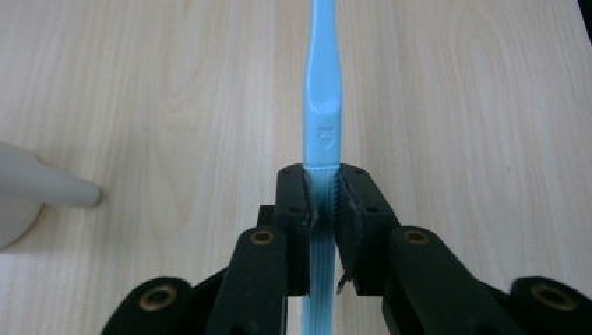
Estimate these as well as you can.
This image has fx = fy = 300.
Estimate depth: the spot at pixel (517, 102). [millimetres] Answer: ~173 mm
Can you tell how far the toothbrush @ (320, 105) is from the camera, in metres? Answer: ~0.092 m
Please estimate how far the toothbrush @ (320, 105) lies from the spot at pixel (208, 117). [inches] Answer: ~4.8 in
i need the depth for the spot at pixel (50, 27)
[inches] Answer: ~9.3 in
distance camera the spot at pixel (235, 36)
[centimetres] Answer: ~21.1 cm
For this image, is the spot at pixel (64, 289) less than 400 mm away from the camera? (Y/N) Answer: Y
